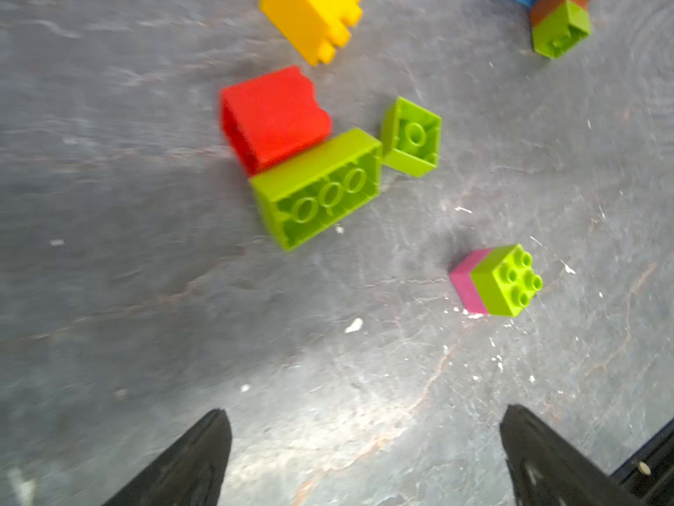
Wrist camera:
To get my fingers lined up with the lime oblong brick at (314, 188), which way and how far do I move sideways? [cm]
About 2.4cm left.
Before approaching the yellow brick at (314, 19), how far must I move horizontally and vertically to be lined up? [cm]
The offset is 2.5cm left and 12.2cm up.
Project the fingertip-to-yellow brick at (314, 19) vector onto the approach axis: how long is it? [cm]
Close to 12.3cm.
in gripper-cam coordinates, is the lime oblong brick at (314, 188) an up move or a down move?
Nudge it up.
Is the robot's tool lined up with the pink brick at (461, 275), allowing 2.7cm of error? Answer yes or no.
no
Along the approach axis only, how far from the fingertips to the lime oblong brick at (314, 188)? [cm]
8.1cm more.
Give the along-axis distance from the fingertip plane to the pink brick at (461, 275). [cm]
Estimated 11.2cm.
